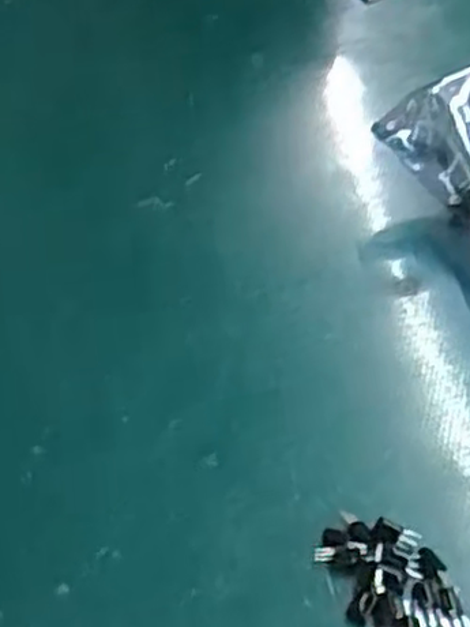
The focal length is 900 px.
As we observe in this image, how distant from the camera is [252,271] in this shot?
0.317 metres

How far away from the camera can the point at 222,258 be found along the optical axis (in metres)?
0.326

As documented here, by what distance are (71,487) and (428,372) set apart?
114 mm

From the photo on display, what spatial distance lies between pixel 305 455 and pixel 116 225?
0.411 ft

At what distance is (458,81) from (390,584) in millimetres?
178

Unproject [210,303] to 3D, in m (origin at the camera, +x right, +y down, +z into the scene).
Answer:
(-0.009, -0.003, 0.309)

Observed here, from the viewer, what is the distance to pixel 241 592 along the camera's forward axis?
23.6 cm

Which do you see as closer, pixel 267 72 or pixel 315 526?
pixel 315 526

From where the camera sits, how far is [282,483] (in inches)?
10.13

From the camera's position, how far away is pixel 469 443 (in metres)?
0.263

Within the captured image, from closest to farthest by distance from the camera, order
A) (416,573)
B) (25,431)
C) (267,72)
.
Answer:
(416,573) < (25,431) < (267,72)

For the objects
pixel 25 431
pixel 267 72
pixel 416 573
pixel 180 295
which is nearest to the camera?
pixel 416 573

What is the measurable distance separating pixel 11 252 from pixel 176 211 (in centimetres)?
6.4

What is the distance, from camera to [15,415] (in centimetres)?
27.7

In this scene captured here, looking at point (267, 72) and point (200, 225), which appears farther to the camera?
point (267, 72)

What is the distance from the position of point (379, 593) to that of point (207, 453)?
6.5 cm

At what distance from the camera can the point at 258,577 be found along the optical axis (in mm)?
238

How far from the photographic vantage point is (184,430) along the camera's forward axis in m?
0.271

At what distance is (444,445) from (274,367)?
0.191ft

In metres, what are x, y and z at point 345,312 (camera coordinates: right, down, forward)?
(0.037, 0.000, 0.302)

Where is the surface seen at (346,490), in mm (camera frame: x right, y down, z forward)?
(31, 50, 254)

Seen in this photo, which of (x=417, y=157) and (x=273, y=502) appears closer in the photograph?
(x=273, y=502)

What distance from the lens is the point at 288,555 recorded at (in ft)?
0.792
